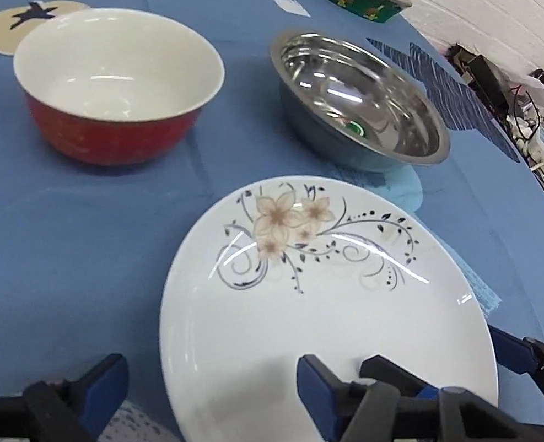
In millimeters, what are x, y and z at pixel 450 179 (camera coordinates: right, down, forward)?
(163, -40, 350)

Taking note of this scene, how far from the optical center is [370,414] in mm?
83

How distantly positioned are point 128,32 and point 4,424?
221 mm

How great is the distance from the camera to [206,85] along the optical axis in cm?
21.1

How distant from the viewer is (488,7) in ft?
2.510

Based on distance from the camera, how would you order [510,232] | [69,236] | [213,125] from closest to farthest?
1. [69,236]
2. [213,125]
3. [510,232]

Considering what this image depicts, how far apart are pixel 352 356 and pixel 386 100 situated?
21.6 centimetres

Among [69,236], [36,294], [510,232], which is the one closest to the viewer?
[36,294]

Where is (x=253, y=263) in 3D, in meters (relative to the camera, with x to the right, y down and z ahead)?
(-0.009, 0.021, 0.199)

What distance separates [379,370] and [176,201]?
0.134m

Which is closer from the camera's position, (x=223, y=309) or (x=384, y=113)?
(x=223, y=309)

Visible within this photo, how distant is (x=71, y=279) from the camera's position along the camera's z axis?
0.168 m

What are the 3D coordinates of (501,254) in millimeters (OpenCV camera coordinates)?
(201, 24, 319)

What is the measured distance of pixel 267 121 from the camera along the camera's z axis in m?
0.288

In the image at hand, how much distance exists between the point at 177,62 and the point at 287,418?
20.2 cm

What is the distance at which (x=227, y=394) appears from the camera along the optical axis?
159 millimetres

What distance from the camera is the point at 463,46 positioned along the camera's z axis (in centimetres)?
85.7

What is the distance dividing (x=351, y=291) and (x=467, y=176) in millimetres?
227

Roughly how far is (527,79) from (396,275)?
2.971ft

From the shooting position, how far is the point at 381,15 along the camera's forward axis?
542mm

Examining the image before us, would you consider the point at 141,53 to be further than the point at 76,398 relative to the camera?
Yes

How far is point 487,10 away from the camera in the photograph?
2.529 feet

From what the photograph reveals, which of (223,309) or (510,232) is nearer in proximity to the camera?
(223,309)
